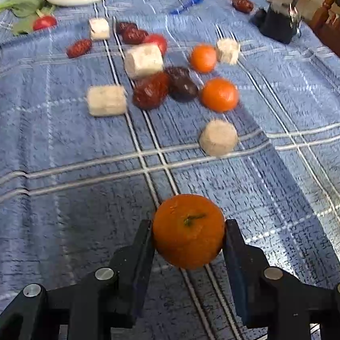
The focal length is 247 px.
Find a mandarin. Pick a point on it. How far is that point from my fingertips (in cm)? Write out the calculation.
Where the fingertips would meet: at (188, 225), depth ≈ 13.1 cm
Mandarin: at (189, 231), depth ≈ 10.1 cm
Forward = object depth - fingertip depth = 10.1 - 13.1 = -3.0 cm
Right of the fingertips ≈ 0.0 cm
Down from the fingertips ≈ -0.6 cm
Total distance = √(forward² + right² + down²) = √((-3.0)² + 0.0² + (-0.6)²) = 3.1 cm
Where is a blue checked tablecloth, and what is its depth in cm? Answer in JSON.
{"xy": [70, 181], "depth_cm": 16.3}
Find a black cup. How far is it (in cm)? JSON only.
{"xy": [278, 22], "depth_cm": 32.5}
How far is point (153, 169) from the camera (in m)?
0.183
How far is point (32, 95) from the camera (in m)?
0.196
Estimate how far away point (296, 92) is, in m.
0.276
